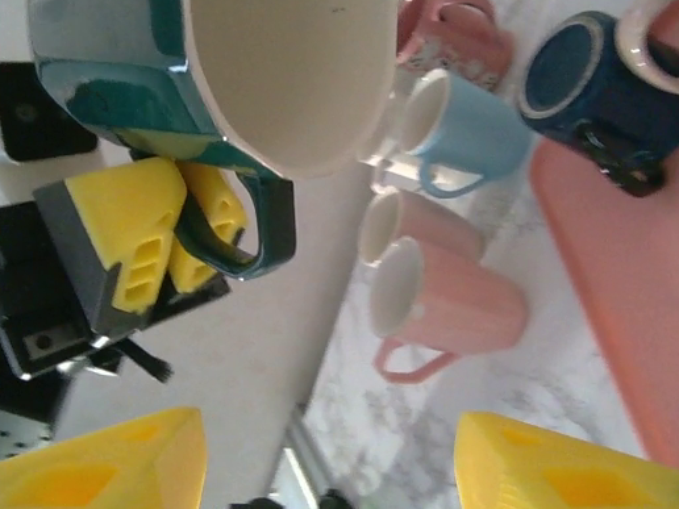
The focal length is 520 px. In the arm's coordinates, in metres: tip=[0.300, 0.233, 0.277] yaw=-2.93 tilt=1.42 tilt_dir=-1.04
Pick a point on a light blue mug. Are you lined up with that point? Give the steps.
Light blue mug: pixel (470, 133)
Spot straight below the gripper: right of the picture
Gap right in the picture ≈ -0.096 m
Gap up in the picture ≈ 0.350 m
Picture right, in the arm's axes = (cos(yaw), sin(yaw)) = (cos(-2.93), sin(-2.93)) = (-0.978, -0.210)
Picture up, in the arm's axes = (-sin(yaw), cos(yaw)) = (0.210, -0.978)
Move = gap right * picture right + gap up * picture up = -0.096 * (-0.978, -0.210) + 0.350 * (0.210, -0.978) = (0.167, -0.322) m
Target = tip + move = (0.300, 0.233) + (0.167, -0.322) = (0.467, -0.089) m
Length of the move = sqrt(0.167^2 + (-0.322)^2) = 0.363 m
Lined up (within 0.02 m)? 0.363 >= 0.02, so no
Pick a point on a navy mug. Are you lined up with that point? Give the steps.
Navy mug: pixel (592, 80)
Spot straight below the gripper: right of the picture
Gap right in the picture ≈ 0.015 m (measured parallel to the ground, though from here the point appears left of the landing spot)
Gap up in the picture ≈ 0.248 m
Picture right, in the arm's axes = (cos(yaw), sin(yaw)) = (cos(-2.93), sin(-2.93)) = (-0.978, -0.210)
Picture up, in the arm's axes = (-sin(yaw), cos(yaw)) = (0.210, -0.978)
Move = gap right * picture right + gap up * picture up = 0.015 * (-0.978, -0.210) + 0.248 * (0.210, -0.978) = (0.037, -0.246) m
Target = tip + move = (0.300, 0.233) + (0.037, -0.246) = (0.337, -0.013) m
Length of the move = sqrt(0.037^2 + (-0.246)^2) = 0.249 m
Lined up (within 0.02 m)? 0.249 >= 0.02, so no
